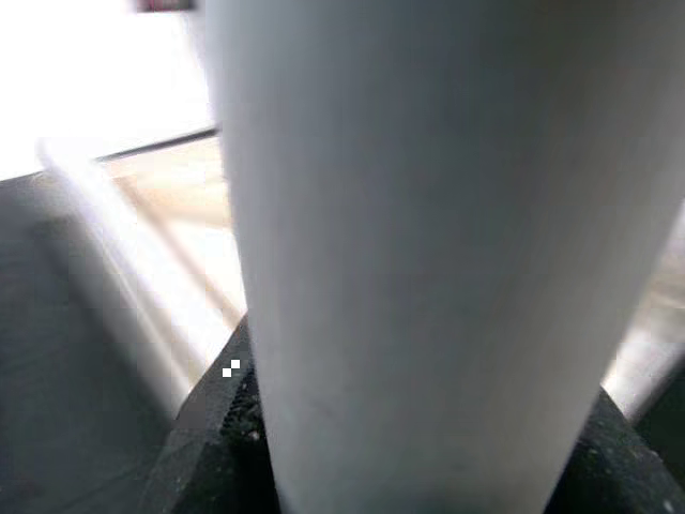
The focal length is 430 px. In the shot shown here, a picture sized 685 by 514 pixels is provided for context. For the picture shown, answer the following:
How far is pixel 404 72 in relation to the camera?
1.52 inches

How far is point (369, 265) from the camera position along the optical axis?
4.7 centimetres

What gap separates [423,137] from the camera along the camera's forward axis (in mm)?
40

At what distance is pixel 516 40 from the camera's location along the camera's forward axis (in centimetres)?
3.6

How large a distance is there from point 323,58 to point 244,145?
1.4 cm

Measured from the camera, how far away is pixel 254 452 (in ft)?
0.21

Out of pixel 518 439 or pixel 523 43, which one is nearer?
pixel 523 43

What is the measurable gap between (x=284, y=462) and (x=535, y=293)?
4.1cm

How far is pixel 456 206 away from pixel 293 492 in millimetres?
47

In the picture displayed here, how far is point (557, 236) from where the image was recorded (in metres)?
0.04

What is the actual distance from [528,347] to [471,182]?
2.2cm

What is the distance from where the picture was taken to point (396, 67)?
1.52 inches

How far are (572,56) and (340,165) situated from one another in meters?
0.02

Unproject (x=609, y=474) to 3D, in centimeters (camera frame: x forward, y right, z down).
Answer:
(6.0, 3.7, 3.1)

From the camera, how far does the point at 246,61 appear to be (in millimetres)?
44

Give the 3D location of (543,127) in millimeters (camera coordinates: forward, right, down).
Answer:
(39, 18, -11)

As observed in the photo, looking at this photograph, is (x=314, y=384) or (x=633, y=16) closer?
(x=633, y=16)

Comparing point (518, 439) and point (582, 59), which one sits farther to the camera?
point (518, 439)

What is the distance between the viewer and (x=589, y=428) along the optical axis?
2.51 inches

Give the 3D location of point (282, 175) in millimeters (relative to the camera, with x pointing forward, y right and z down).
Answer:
(47, -6, -8)
